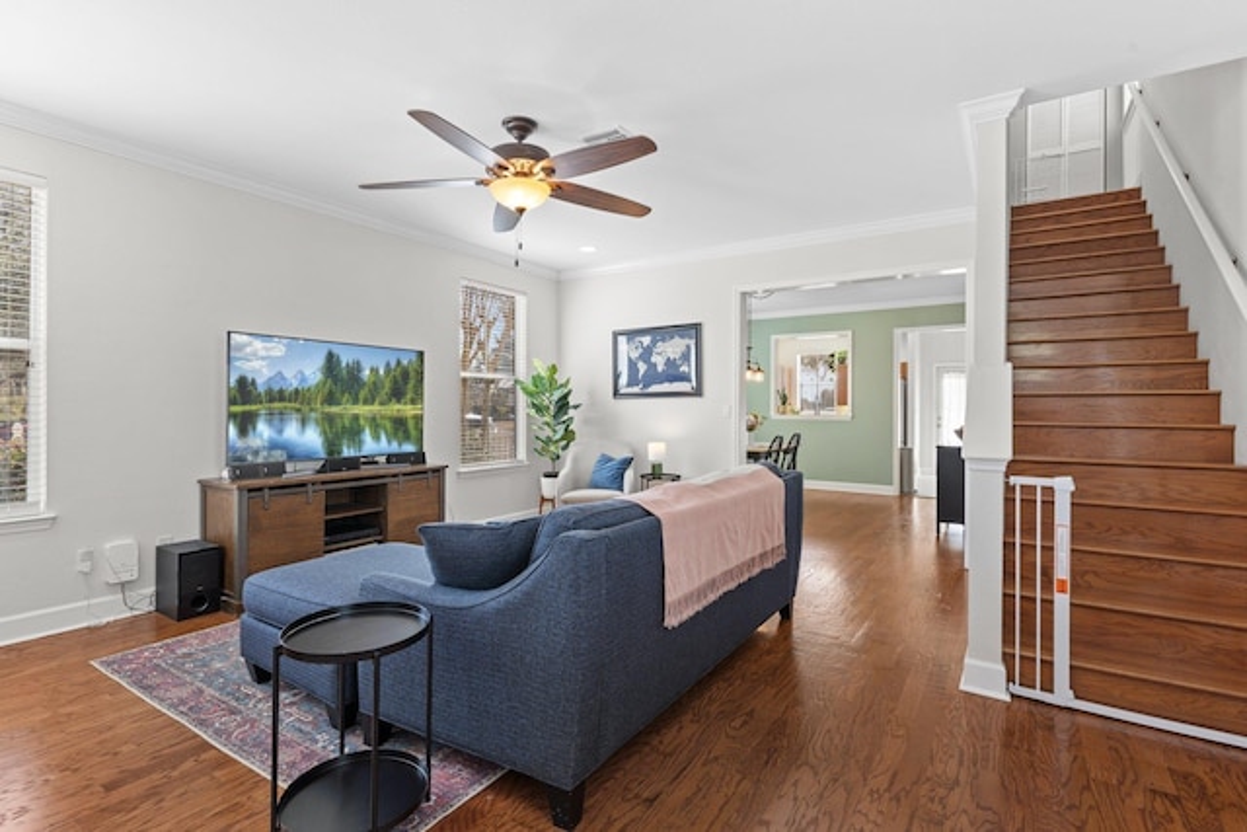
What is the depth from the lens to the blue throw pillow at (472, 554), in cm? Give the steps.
Edges: (418, 535), (539, 527)
Real span across the line of sight: about 38.2 cm
Apparent span = sqrt((539 - 418)^2 + (535 - 527)^2) = 121 px
Focal length: about 610 px
Distance from the camera = focal length * real span / apparent span = 610 * 38.2 / 121 = 192.6 cm
